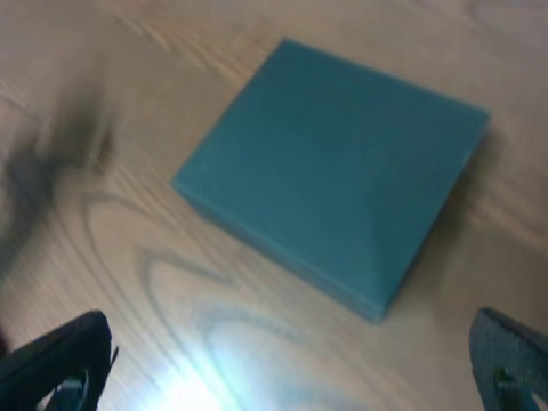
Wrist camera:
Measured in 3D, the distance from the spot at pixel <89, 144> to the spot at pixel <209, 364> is 30.7 centimetres.
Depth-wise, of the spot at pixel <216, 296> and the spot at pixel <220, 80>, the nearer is the spot at pixel <216, 296>.
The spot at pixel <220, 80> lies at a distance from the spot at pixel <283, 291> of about 27.4 centimetres.
